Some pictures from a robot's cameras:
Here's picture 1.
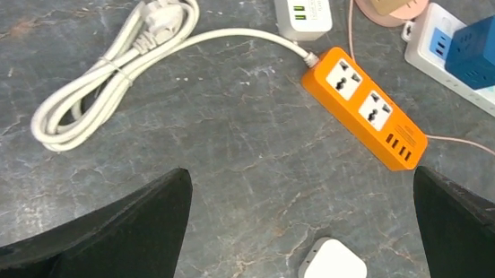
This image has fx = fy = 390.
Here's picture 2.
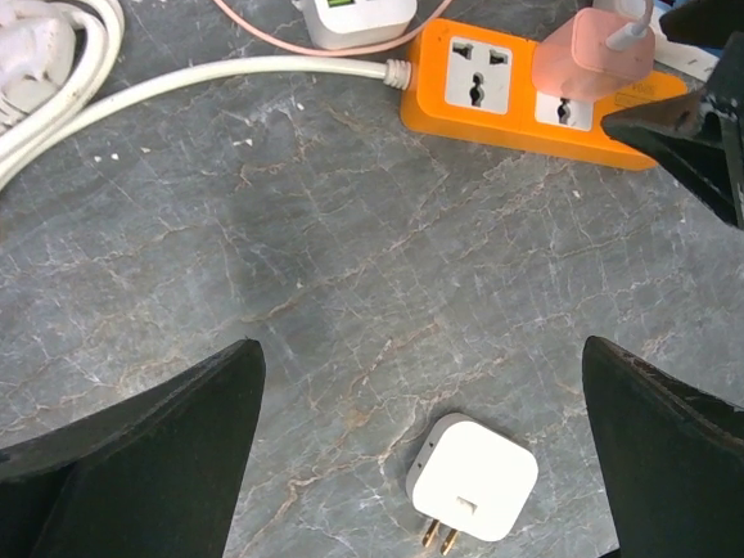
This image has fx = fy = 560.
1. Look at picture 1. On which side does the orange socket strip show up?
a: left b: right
b
